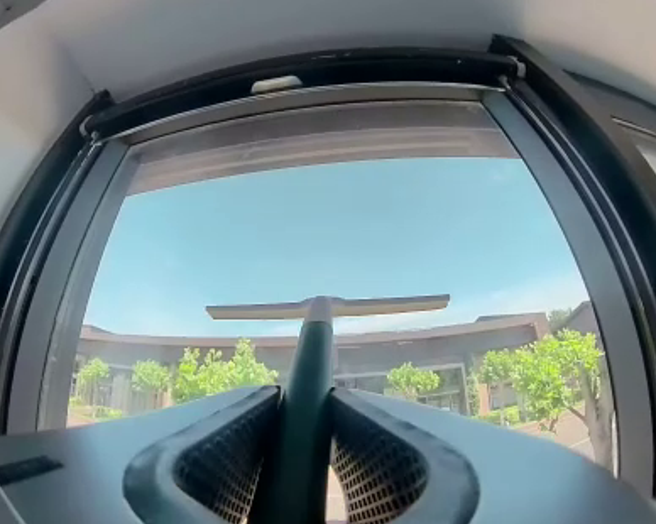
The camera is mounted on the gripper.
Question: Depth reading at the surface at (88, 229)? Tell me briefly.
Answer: Approximately 35.5 centimeters.

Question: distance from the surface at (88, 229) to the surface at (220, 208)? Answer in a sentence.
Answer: The distance is about 26.7 centimeters.

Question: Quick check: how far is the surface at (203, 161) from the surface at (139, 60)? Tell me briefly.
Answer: Roughly 29.0 centimeters in a straight line.

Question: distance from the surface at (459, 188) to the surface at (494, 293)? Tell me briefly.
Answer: Estimated: 16.4 centimeters.

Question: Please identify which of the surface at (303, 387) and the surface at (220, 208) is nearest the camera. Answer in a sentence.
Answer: The surface at (303, 387) is closer.

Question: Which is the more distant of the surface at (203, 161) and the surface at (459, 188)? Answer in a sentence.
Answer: I think the surface at (203, 161).

